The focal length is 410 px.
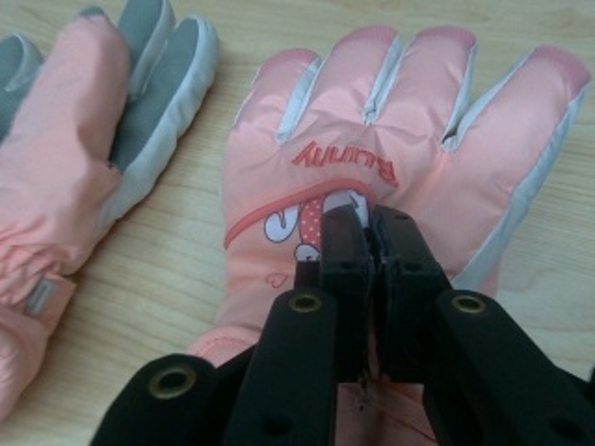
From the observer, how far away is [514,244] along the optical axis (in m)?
0.168

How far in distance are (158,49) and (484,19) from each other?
0.185 metres

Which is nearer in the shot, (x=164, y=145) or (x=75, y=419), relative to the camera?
(x=75, y=419)

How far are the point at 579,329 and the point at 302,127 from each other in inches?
5.14

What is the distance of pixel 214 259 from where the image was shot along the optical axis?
174 millimetres

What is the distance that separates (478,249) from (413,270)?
1.77 inches

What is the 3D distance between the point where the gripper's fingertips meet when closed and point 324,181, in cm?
2.0

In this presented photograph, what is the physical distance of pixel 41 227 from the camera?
0.482 ft

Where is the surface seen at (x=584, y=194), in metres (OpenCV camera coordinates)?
(0.131, -0.013, 0.175)

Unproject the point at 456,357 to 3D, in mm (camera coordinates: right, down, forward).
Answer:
(25, 21, 61)

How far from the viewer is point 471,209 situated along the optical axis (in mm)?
114

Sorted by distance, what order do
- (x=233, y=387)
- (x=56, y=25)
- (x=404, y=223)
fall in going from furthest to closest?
1. (x=56, y=25)
2. (x=404, y=223)
3. (x=233, y=387)

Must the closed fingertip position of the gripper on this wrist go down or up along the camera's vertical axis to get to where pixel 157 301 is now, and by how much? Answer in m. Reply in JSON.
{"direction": "down", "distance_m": 0.026}

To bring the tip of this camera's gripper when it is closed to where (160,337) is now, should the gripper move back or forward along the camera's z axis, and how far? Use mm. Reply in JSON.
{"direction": "forward", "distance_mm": 49}

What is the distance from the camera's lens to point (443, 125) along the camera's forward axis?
0.124 meters

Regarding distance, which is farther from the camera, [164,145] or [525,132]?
[164,145]

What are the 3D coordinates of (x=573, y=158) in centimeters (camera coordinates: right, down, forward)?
(13.2, -3.1, 18.4)

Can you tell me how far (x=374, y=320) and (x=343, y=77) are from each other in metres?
0.086

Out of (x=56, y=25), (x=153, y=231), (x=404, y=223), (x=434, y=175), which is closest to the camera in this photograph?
(x=404, y=223)

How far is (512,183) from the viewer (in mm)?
111

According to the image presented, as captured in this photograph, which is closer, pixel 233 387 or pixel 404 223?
pixel 233 387

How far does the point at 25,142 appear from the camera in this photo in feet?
0.507

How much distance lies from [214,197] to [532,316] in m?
0.143

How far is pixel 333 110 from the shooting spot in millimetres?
132

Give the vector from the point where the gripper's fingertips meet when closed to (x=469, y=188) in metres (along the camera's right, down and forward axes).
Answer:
(0.034, -0.016, 0.003)

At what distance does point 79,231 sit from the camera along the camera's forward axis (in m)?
0.155
